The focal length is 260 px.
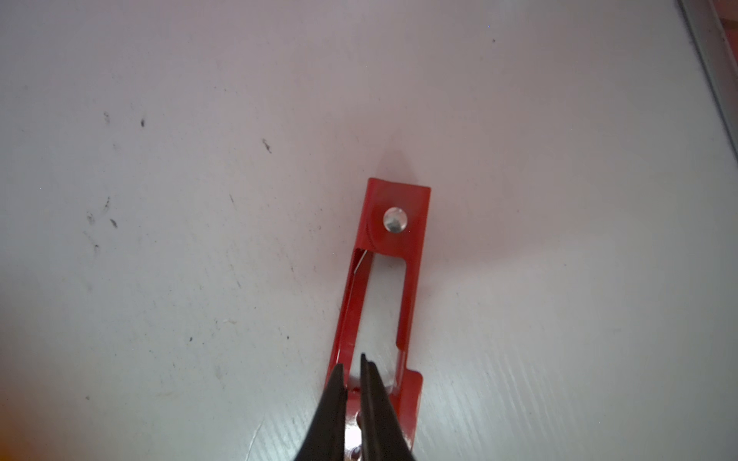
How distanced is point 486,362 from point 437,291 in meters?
0.04

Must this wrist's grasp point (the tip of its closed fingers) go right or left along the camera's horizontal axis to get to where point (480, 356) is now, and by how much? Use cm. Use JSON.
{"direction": "right", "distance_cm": 5.9}

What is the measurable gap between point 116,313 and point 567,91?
10.10 inches

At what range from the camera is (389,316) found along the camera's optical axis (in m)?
0.13

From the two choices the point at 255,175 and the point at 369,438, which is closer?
the point at 369,438

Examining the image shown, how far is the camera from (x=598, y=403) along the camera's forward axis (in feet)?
0.41

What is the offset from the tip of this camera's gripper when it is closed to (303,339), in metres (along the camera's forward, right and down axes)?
(0.040, -0.030, 0.003)

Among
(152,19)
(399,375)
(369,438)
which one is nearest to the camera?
(369,438)

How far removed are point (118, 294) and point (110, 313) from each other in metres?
0.01

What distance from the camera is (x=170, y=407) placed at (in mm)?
141

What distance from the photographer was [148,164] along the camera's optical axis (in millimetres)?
140

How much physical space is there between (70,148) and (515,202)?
0.788 ft

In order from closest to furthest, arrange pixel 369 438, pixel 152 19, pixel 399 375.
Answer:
1. pixel 369 438
2. pixel 399 375
3. pixel 152 19

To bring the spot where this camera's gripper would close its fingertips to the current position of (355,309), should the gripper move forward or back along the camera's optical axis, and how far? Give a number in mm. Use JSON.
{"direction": "forward", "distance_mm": 34}

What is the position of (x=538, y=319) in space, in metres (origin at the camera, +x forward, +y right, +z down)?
(0.125, 0.087, 0.041)

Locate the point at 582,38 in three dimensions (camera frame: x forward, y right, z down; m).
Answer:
(0.122, 0.105, -0.085)

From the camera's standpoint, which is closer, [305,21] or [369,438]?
[369,438]

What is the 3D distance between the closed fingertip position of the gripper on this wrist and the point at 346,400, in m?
0.02

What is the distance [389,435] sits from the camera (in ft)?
0.21

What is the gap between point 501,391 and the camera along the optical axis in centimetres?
12.7

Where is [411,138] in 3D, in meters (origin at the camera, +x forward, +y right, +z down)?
(0.129, 0.025, -0.043)

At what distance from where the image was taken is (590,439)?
125 mm

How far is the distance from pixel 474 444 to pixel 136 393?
0.598ft

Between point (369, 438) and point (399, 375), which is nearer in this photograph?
point (369, 438)

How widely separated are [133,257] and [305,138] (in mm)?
112

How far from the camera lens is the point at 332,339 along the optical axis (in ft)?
0.44

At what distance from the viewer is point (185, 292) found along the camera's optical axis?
13.9 centimetres
